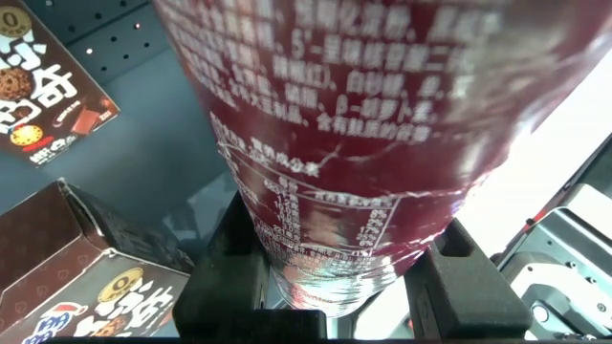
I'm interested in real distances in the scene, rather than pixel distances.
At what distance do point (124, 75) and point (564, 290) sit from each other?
54.9cm

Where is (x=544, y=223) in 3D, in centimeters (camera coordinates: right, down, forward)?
(32.1, 6.4, 41.6)

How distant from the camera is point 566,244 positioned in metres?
0.400

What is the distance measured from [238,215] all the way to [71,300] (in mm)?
83

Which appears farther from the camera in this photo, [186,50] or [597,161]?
[597,161]

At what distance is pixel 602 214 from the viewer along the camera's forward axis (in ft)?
1.297

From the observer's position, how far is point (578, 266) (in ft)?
1.278

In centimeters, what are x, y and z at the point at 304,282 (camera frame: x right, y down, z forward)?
(0.0, 3.0, 8.8)

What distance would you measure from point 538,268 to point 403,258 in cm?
40.6

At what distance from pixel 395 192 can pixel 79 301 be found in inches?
5.33

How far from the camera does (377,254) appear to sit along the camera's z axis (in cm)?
7.0

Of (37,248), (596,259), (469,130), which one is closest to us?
(469,130)

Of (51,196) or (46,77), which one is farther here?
(46,77)

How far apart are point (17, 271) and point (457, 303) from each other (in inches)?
5.65

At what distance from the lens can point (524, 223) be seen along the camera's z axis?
0.472 m

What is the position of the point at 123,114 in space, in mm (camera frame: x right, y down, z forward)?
(-185, -63, 315)

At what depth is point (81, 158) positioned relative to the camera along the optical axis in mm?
294

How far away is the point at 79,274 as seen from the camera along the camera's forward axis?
114 mm

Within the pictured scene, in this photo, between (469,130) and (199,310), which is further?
(199,310)

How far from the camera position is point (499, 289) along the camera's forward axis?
73mm

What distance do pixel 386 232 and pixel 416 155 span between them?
2.3cm

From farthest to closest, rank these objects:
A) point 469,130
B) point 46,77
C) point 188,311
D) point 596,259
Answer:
1. point 596,259
2. point 46,77
3. point 188,311
4. point 469,130

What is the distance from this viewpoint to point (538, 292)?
36.6 centimetres
